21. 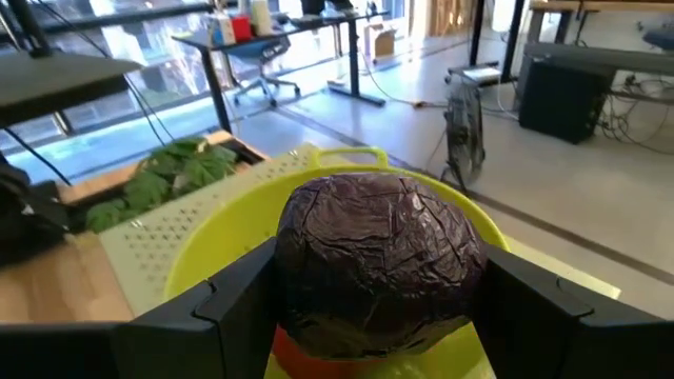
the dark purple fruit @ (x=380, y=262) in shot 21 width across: 5.1 centimeters.
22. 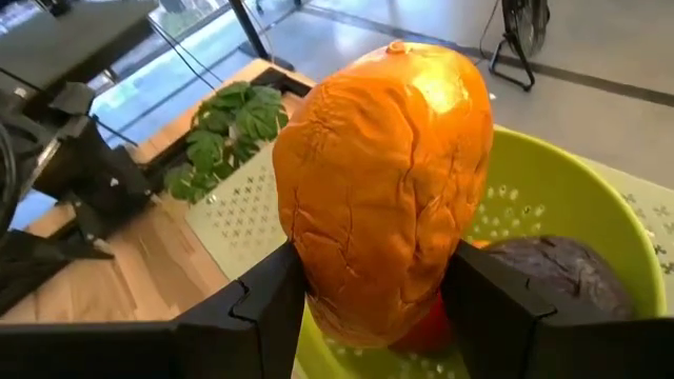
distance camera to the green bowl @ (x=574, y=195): 15.5 centimeters.
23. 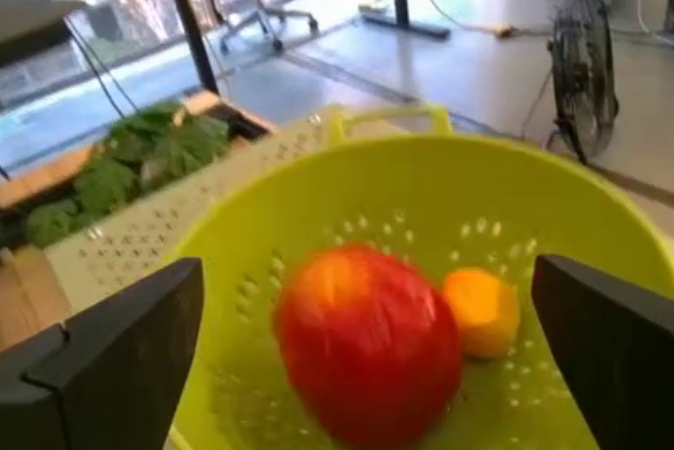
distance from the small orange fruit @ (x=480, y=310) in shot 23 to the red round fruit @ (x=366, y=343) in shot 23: 5.5 centimeters.
